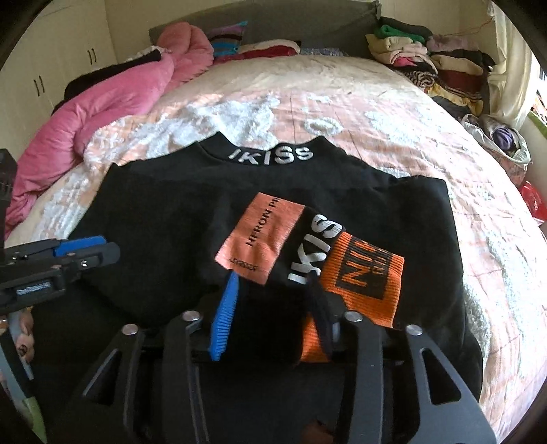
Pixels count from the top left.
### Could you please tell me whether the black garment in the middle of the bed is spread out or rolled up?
The black garment is spread out on the bed.

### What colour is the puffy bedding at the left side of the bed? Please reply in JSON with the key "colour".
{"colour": "pink"}

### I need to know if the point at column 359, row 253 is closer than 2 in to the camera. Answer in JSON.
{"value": false}

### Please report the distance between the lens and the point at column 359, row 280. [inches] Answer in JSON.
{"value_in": 4.5}

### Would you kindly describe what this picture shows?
A black garment with orange patches and white lettering lies on a bed with a floral cover, with gripper parts in the foreground, a pink bedcover to the left and a pile of folded clothes at the back right.

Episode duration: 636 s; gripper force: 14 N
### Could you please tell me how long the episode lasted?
The episode lasted 636 s.

